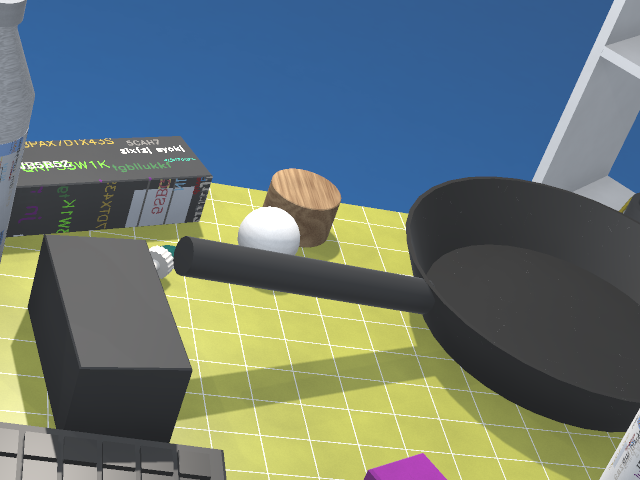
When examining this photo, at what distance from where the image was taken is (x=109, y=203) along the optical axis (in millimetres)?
818

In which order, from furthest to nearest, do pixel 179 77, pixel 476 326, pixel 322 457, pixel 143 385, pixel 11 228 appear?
pixel 179 77 > pixel 476 326 > pixel 11 228 > pixel 322 457 > pixel 143 385

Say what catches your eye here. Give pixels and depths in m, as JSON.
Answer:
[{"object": "cylinder", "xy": [305, 202], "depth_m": 0.868}, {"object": "pan", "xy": [502, 280], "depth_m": 0.916}]

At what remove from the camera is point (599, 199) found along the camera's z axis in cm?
224.1

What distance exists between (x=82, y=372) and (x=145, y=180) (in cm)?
20.9

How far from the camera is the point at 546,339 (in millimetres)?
871

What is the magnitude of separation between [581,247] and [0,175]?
1.491 feet

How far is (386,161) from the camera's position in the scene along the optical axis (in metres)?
2.824

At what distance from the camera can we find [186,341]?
0.763m

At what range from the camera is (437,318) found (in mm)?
817

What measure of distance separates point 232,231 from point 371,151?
1984mm

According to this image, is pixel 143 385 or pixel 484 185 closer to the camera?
pixel 143 385

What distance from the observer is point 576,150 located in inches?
83.91

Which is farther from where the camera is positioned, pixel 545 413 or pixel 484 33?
pixel 484 33

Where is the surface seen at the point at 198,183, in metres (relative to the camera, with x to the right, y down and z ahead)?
(-0.078, -0.036, 0.847)

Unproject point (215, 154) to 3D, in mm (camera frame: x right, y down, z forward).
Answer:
(-208, -170, 2632)

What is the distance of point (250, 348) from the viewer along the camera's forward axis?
0.775 metres

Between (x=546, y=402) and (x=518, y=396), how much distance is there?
18mm
